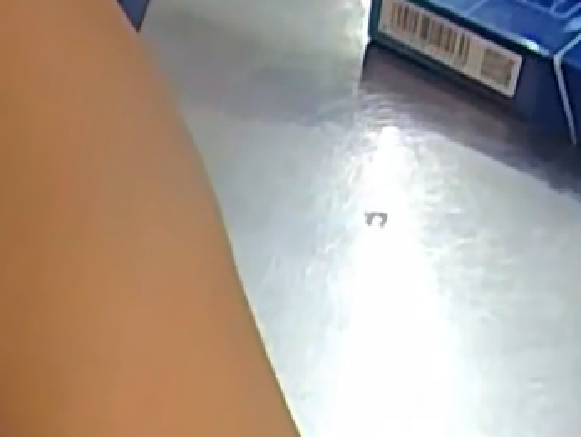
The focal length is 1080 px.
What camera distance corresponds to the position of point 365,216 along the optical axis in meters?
0.285

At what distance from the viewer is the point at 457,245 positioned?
0.277 meters

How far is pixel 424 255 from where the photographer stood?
10.74 inches

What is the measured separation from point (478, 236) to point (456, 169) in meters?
0.028

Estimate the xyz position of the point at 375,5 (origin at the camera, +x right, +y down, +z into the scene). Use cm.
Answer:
(2.6, -6.6, 33.4)

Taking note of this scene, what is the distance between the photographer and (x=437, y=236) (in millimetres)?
278

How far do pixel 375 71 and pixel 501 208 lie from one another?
7.7cm

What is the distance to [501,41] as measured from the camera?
1.020 ft

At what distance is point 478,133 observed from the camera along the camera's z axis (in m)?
0.318

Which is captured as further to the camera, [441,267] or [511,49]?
[511,49]

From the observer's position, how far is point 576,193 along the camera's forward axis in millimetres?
301

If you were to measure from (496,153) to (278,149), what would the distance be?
66mm

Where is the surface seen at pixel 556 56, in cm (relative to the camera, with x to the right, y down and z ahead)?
(7.4, -4.5, 30.3)

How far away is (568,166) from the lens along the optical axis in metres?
0.306

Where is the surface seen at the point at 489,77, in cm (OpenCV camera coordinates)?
(5.9, -4.1, 32.0)

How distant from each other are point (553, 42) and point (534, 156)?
0.107 ft

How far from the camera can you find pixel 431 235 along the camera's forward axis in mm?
279

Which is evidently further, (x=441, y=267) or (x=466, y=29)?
(x=466, y=29)

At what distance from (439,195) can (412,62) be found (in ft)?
0.206

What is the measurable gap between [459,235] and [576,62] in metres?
0.065
